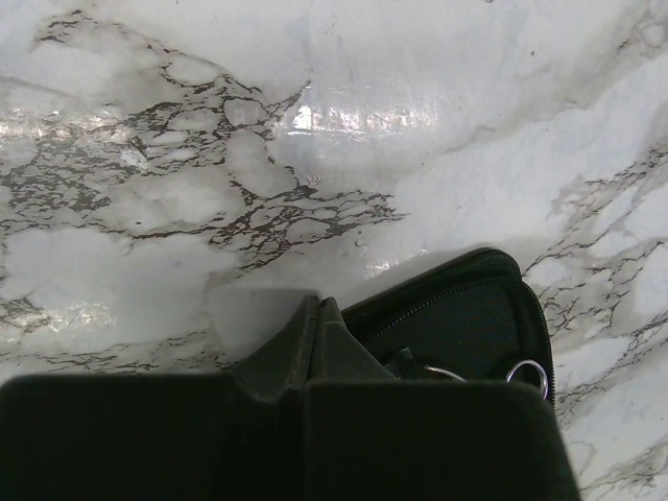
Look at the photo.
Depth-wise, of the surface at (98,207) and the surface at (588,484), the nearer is the surface at (98,207).
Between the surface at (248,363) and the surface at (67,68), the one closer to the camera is the surface at (248,363).
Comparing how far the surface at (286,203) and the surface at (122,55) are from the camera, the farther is the surface at (286,203).
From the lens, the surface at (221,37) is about twelve centimetres away.
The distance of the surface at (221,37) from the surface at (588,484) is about thirty-one centimetres.
